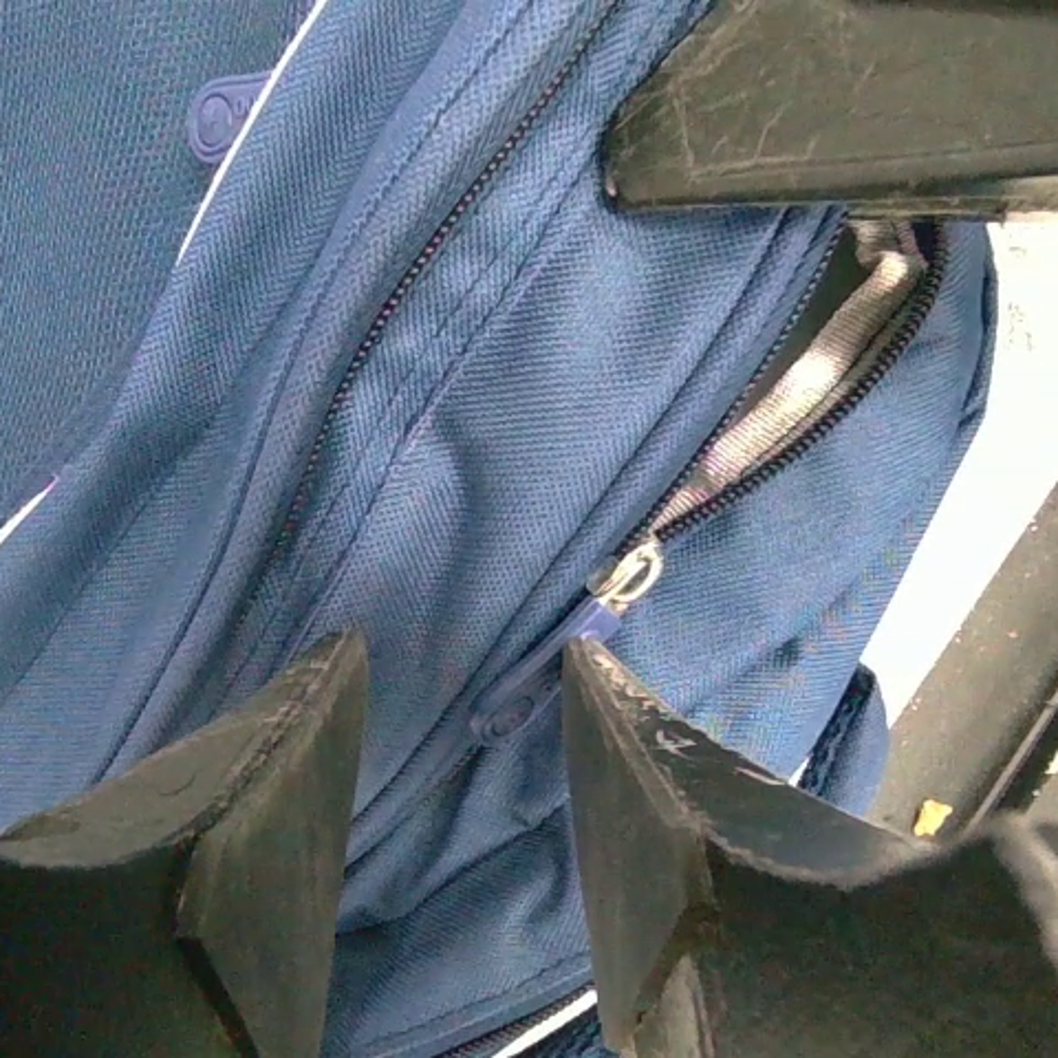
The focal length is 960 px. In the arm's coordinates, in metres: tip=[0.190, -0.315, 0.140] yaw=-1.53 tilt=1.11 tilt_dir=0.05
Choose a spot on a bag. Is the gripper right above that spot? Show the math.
Bag: at (221, 391)
Where the gripper would land: (441, 657)
Gap right in the image: about -0.034 m
Gap up in the image: about 0.040 m
Image right, in the arm's axes = (cos(yaw), sin(yaw)) = (cos(-1.53), sin(-1.53)) = (0.041, -0.999)
Image up, in the arm's axes = (-sin(yaw), cos(yaw)) = (0.999, 0.041)
Move = gap right * image right + gap up * image up = -0.034 * (0.041, -0.999) + 0.040 * (0.999, 0.041) = (0.039, 0.036) m
Goal = tip + move = (0.190, -0.315) + (0.039, 0.036) = (0.229, -0.279) m
Length of the move = sqrt(0.039^2 + 0.036^2) = 0.053 m
Lined up (within 0.02 m)? 0.053 >= 0.02, so no
